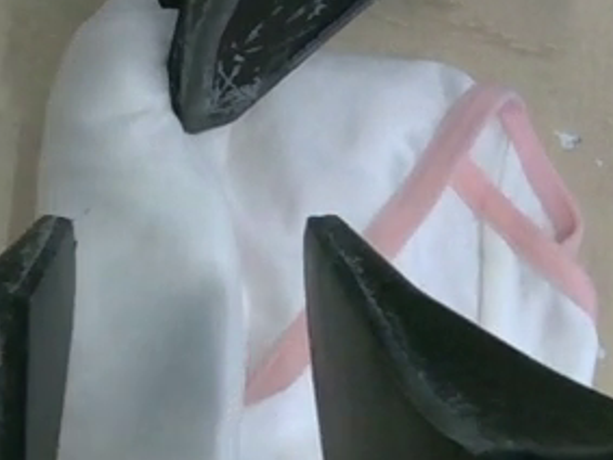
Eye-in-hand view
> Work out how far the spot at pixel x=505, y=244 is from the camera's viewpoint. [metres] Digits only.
0.237
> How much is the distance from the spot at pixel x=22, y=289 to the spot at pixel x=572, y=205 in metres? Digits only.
0.182
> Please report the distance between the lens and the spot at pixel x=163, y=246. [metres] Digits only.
0.172
